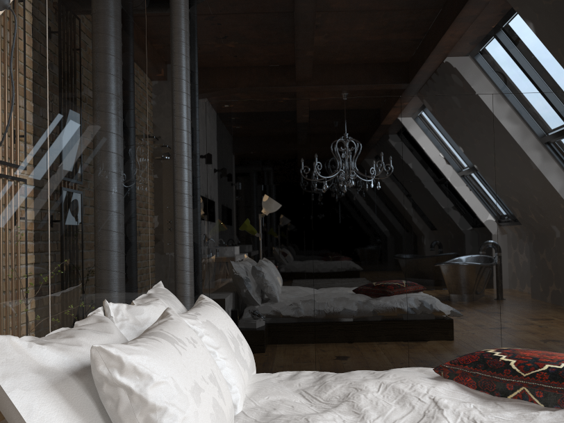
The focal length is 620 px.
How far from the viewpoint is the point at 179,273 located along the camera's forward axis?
13.7 ft

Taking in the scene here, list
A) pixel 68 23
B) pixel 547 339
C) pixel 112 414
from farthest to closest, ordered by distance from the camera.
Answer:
1. pixel 547 339
2. pixel 68 23
3. pixel 112 414

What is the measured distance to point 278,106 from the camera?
14.6ft

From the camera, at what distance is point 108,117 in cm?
283

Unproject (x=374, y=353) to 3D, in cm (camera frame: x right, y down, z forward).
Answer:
(65, 101, 435)

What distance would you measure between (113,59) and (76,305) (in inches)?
48.0

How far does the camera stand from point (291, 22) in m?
4.48

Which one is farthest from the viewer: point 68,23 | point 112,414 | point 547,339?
point 547,339

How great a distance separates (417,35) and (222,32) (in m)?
1.41

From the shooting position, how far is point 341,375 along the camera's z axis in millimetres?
2545

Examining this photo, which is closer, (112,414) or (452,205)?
(112,414)

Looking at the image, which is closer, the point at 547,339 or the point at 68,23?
the point at 68,23

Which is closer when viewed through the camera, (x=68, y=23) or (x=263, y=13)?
(x=68, y=23)

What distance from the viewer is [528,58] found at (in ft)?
14.5

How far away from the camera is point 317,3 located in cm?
448

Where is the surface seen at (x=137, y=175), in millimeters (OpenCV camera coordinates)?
(-771, -193, 3316)

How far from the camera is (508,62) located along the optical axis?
4418 mm

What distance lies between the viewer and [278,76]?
14.6 feet

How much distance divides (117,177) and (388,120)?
7.21 feet

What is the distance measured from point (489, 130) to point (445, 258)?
97 cm

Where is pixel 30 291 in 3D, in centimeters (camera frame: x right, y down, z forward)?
(-80, 25, 197)

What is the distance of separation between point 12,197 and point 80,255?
60 cm

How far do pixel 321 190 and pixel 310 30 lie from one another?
3.82ft
